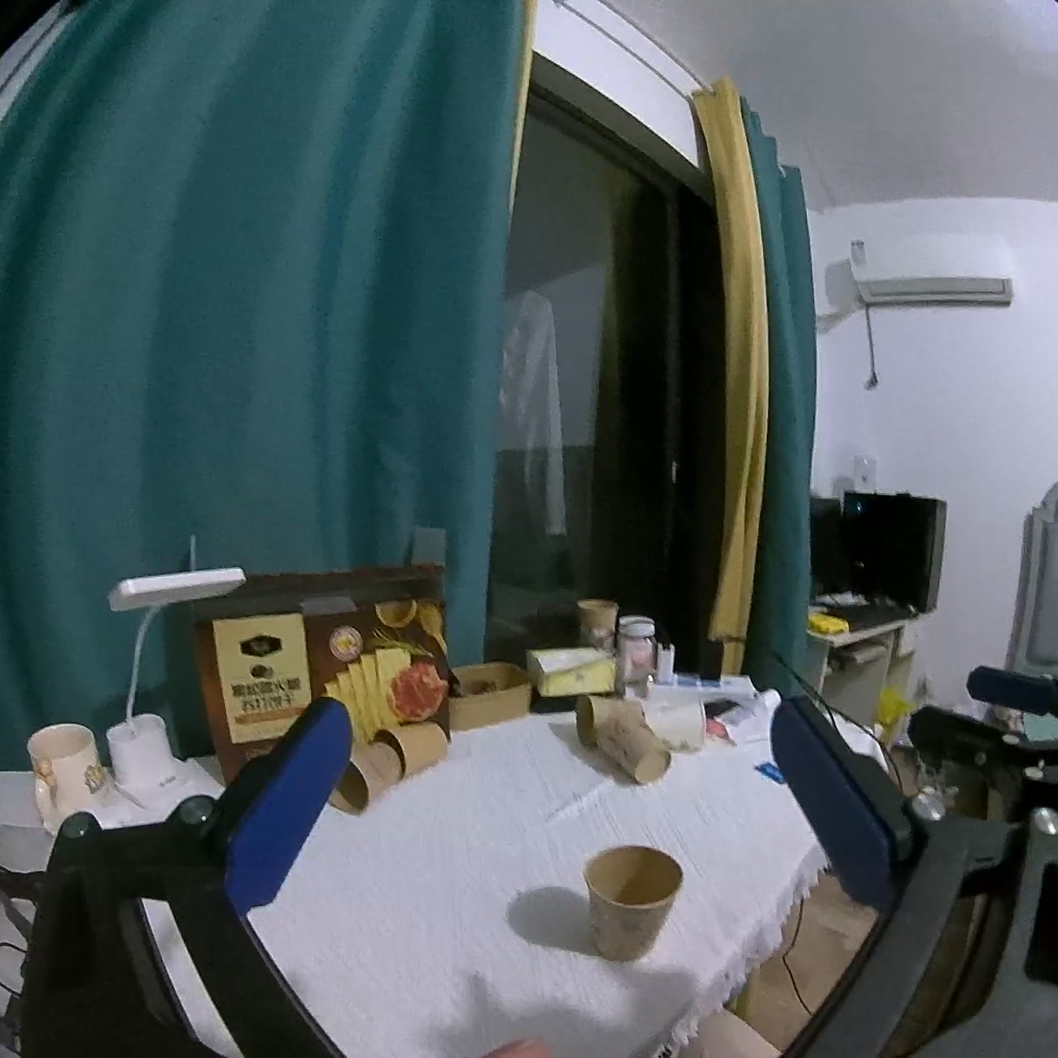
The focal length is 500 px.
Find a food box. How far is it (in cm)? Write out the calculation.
Position in the image: (575, 670)
Edges: (529, 674), (615, 669)
Span in the image = sqrt((615 - 529)**2 + (674 - 669)**2) = 86 px
Physical span ~ 14.0 cm
Distance = focal length * physical span / span in the image = 500 * 14.0 / 86 = 81.4 cm
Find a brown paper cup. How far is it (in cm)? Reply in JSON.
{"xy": [635, 883], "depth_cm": 35.2}
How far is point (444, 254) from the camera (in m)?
0.64
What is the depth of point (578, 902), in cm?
38.1
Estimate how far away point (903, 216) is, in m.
1.58
